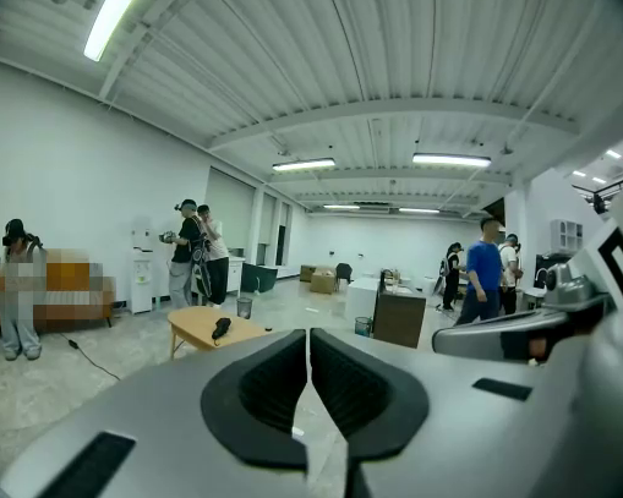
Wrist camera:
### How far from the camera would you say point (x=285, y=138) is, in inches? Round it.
Approximately 103 in.

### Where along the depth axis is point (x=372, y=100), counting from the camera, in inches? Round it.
Roughly 63 in from the viewpoint.

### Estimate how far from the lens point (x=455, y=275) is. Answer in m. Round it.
Depth: 3.15 m.

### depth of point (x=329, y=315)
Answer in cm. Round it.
Depth: 299 cm.

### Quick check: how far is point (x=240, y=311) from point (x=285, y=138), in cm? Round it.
Somewhere around 269 cm.

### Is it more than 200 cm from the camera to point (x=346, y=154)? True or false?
True

